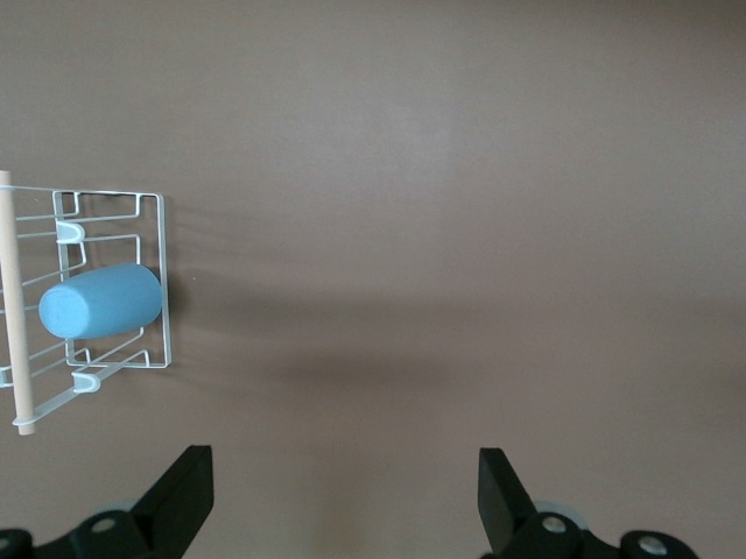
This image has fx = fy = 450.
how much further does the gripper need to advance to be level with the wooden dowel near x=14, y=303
10.1 inches.
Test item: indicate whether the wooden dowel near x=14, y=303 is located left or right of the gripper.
Left.
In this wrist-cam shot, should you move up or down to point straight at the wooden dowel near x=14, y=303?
Up.
